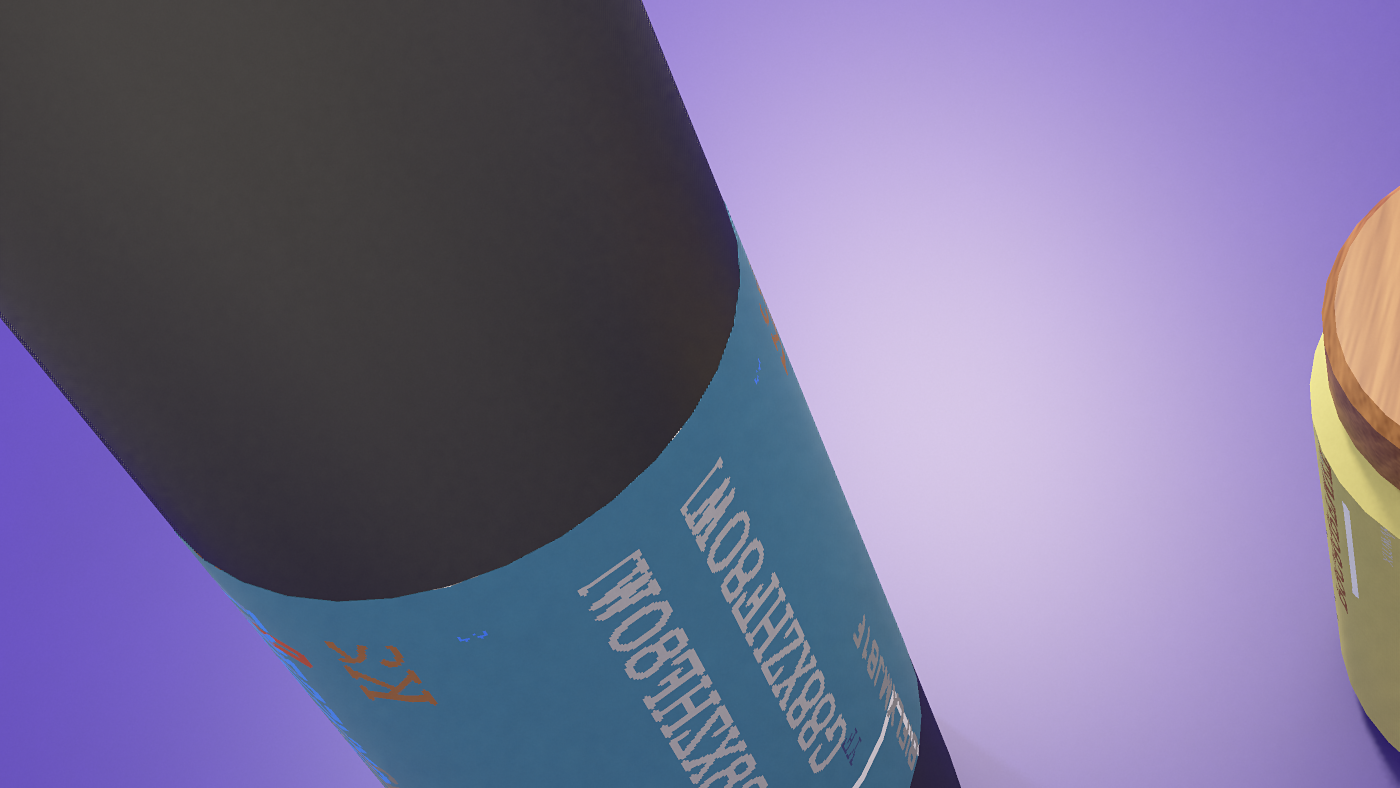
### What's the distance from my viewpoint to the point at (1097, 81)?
about 51 cm

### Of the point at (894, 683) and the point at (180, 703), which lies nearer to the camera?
the point at (894, 683)

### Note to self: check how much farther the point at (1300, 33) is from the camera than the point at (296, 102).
about 29 cm

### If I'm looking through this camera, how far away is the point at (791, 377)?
about 31 cm

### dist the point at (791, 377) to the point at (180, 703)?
about 22 cm

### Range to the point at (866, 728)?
about 34 cm

